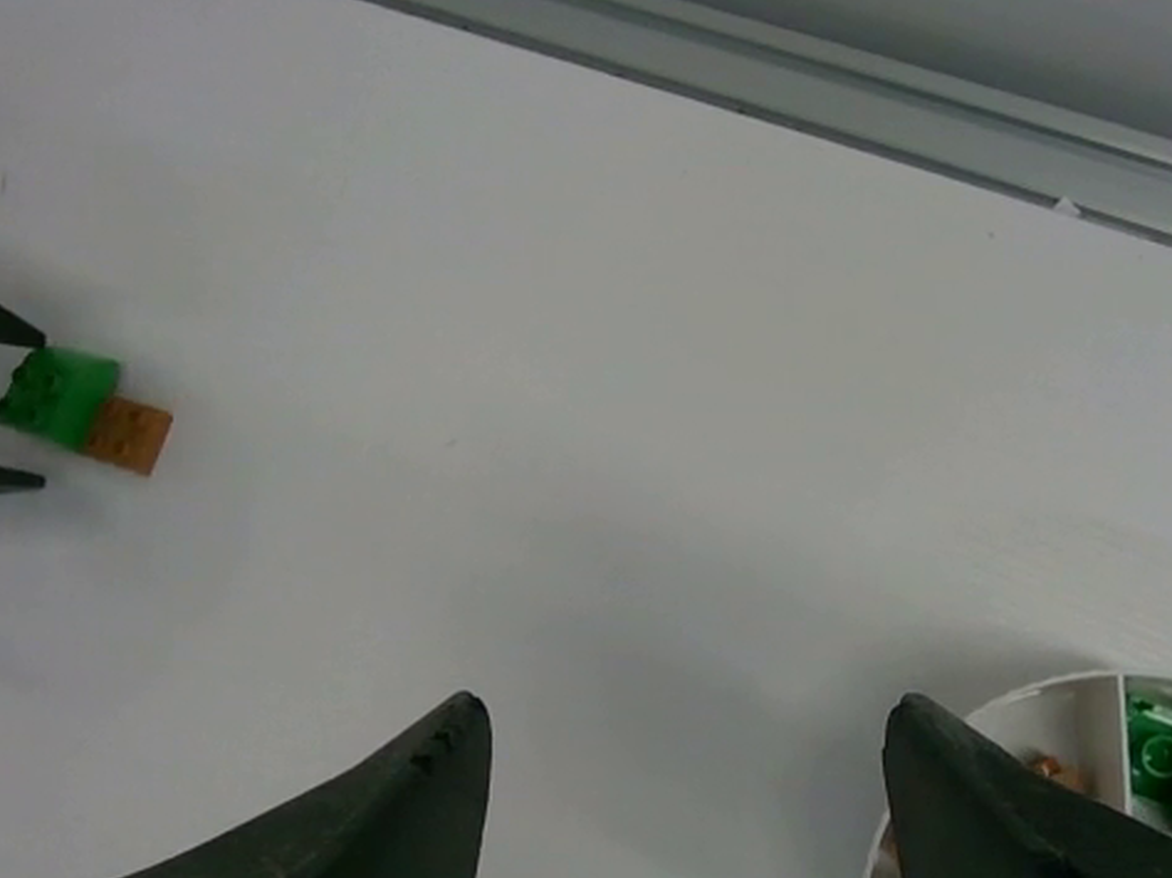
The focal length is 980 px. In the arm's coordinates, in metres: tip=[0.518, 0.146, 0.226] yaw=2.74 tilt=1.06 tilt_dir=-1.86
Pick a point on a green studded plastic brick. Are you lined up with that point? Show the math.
Green studded plastic brick: pixel (58, 389)
Spot straight below the gripper: (805, 749)
Offset right in the image: about -0.332 m
Offset up in the image: about 0.163 m
Image right, in the arm's axes = (cos(yaw), sin(yaw)) = (cos(2.74), sin(2.74)) = (-0.920, 0.391)
Image up, in the arm's axes = (-sin(yaw), cos(yaw)) = (-0.391, -0.920)
Move = offset right * image right + offset up * image up = -0.332 * (-0.920, 0.391) + 0.163 * (-0.391, -0.920) = (0.242, -0.280) m
Target = tip + move = (0.518, 0.146) + (0.242, -0.280) = (0.760, -0.134) m
Distance to move = sqrt(0.242^2 + (-0.280)^2) = 0.370 m
Lined up (within 0.02 m)? 0.370 >= 0.02, so no
